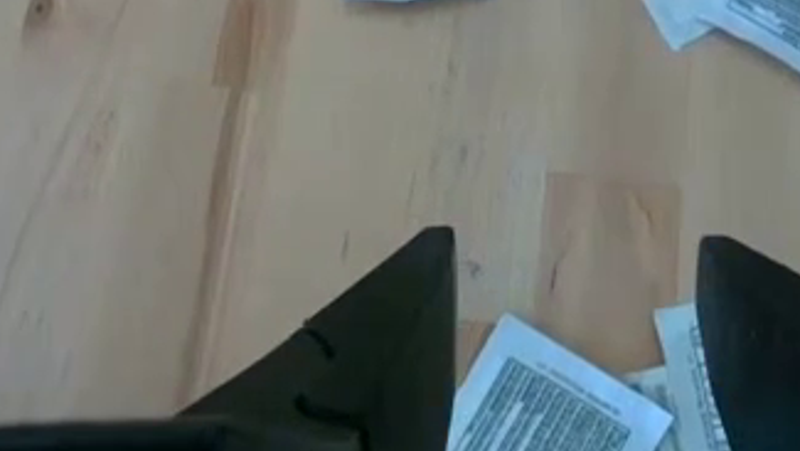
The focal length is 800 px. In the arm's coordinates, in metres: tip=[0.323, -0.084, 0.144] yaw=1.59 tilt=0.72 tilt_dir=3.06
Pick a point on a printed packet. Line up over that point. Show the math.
Printed packet: pixel (537, 432)
Spot straight below the gripper: (510, 354)
Error right in the image: about 0.008 m
Error up in the image: about -0.021 m
Image right, in the arm's axes = (cos(yaw), sin(yaw)) = (cos(1.59), sin(1.59)) = (-0.019, 1.000)
Image up, in the arm's axes = (-sin(yaw), cos(yaw)) = (-1.000, -0.019)
Move = error right * image right + error up * image up = 0.008 * (-0.019, 1.000) + (-0.021) * (-1.000, -0.019) = (0.021, 0.008) m
New position = tip + move = (0.323, -0.084) + (0.021, 0.008) = (0.344, -0.076) m
Distance to move = sqrt(0.021^2 + 0.008^2) = 0.022 m
Lined up already (within 0.02 m)? 0.022 >= 0.02, so no
